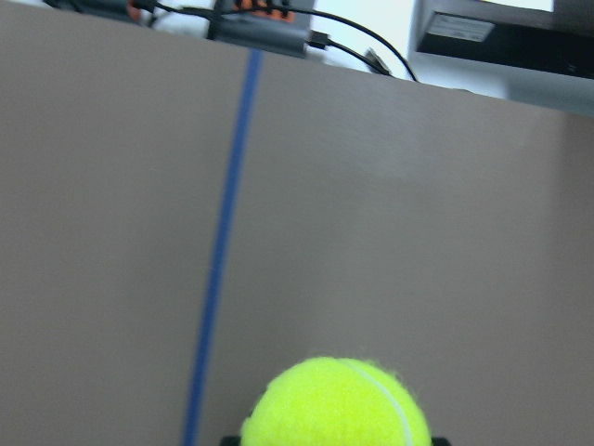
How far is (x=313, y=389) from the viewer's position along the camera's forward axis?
122 mm

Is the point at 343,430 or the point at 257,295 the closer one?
the point at 343,430

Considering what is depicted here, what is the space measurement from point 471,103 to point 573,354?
0.655 feet

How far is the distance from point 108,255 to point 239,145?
0.126m

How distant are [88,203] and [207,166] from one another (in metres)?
0.091

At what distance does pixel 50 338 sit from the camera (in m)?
0.311

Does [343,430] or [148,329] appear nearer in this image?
[343,430]

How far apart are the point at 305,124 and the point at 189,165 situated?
3.60 inches

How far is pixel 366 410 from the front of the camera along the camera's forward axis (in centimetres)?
11.8

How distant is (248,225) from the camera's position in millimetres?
314

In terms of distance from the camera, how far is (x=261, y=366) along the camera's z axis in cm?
31.0

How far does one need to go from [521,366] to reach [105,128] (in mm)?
351

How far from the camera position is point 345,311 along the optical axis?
0.310 m

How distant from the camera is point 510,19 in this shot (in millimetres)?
369

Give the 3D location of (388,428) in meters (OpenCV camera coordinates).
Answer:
(0.025, 0.057, 0.118)

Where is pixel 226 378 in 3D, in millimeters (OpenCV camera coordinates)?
(-51, 114, 310)

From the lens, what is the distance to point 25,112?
0.317 m

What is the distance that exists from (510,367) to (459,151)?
16.2 centimetres

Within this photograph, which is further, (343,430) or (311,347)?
(311,347)

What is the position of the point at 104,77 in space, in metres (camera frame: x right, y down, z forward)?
(-0.144, -0.108, 0.321)

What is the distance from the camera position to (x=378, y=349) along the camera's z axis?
30.8 centimetres
